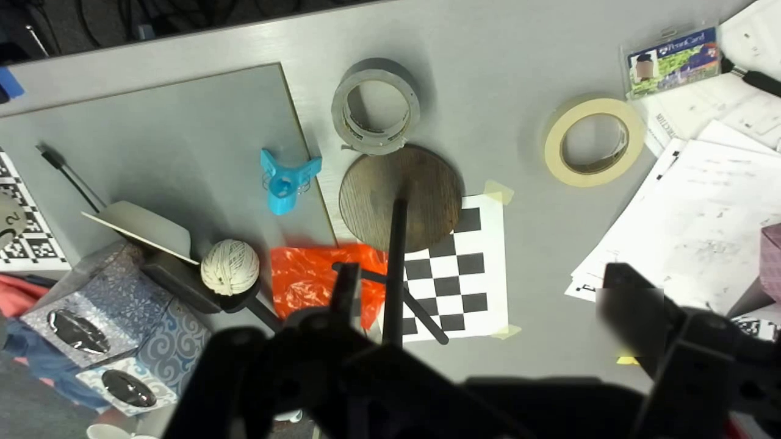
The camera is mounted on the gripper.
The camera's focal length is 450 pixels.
Question: Is the beige masking tape roll at [584, 175] small enough across to fit a 8.1 in opening? Reply YES or NO.
Answer: YES.

Question: How far is the red plastic bag at [302, 272] from the beige masking tape roll at [584, 175]? In inches, please.
Answer: 16.6 in.

Question: Next: the beige masking tape roll at [584, 175] or the red plastic bag at [302, 272], which is closer to the camera?
Answer: The beige masking tape roll.

